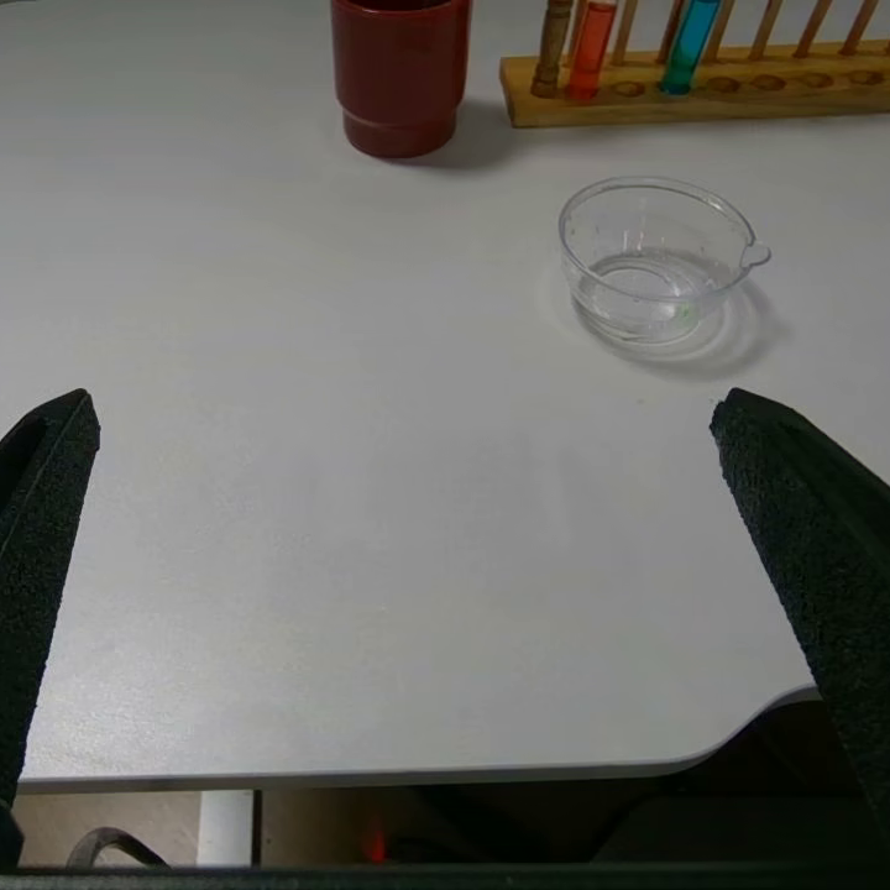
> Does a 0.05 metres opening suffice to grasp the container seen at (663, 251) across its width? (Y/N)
N
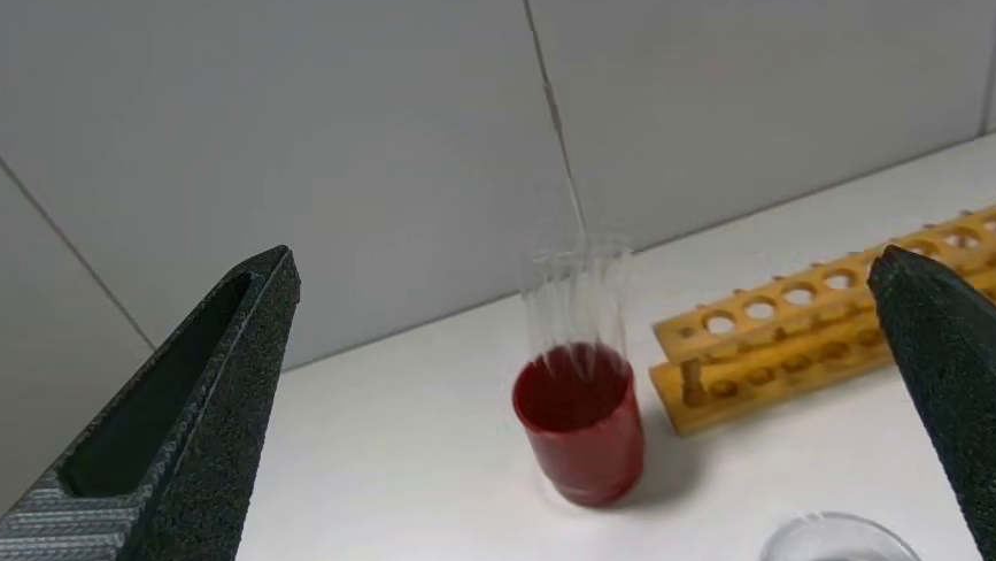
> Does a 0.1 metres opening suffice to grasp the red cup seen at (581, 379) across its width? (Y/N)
Y
